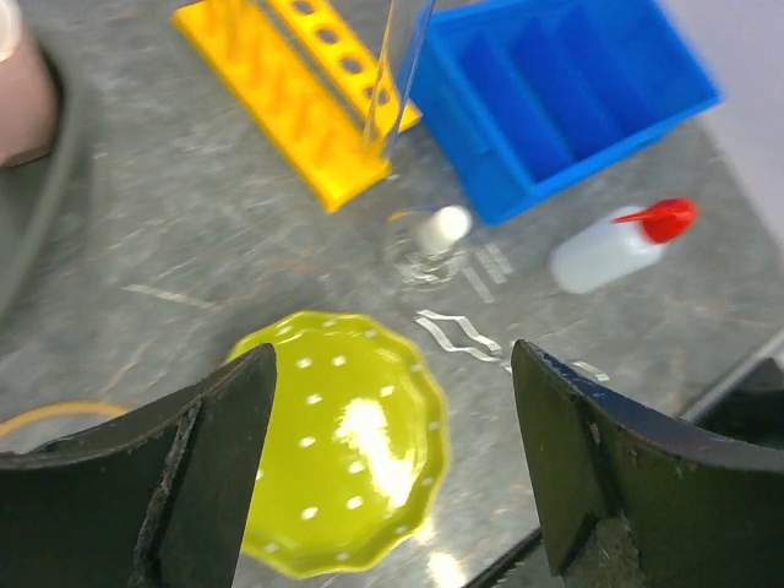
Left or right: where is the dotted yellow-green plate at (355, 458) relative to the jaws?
Left, no doubt.
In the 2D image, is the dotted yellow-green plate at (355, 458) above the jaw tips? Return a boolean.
False.
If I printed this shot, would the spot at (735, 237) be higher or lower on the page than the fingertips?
In the shot, the spot at (735, 237) appears higher than the fingertips.
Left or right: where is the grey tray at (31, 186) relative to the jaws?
Left, no doubt.
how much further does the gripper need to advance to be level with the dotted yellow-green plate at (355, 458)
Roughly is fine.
That'd be 6 cm.
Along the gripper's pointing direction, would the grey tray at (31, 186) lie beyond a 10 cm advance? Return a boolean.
True
